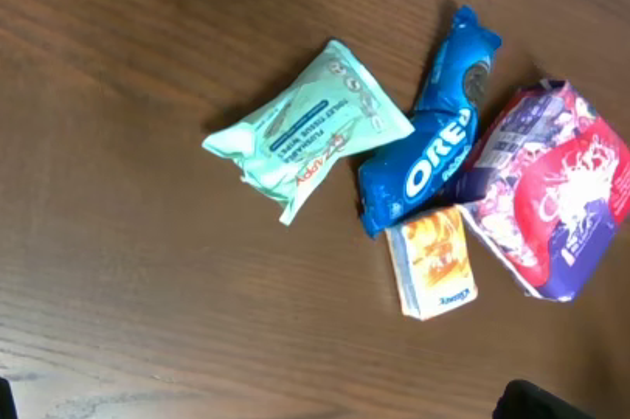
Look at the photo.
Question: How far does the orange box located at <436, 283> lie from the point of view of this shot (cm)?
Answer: 36.4 cm

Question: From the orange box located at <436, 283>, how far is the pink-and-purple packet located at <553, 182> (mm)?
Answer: 108 mm

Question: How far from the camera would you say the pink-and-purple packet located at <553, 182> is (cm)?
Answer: 35.4 cm

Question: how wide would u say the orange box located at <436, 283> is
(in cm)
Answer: 5.5 cm

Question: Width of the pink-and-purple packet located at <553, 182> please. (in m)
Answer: 0.123 m

